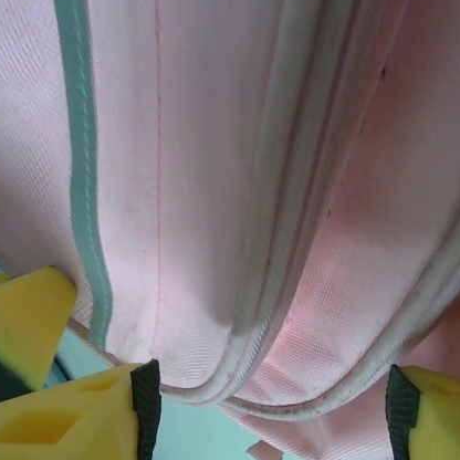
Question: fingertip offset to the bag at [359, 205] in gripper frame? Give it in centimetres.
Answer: right by 1.8 / up by 3.5 / forward by 1.8

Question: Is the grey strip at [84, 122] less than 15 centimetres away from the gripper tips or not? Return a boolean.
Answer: True

